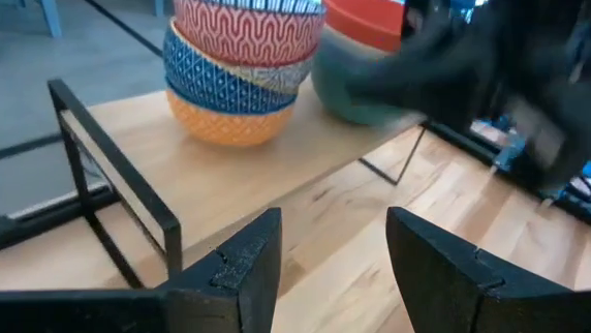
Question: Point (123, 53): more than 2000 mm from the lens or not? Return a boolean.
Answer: true

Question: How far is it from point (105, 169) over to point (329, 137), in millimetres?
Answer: 235

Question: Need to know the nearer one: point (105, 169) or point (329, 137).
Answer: point (105, 169)

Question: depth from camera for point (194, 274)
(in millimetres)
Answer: 64

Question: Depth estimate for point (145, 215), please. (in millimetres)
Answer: 220

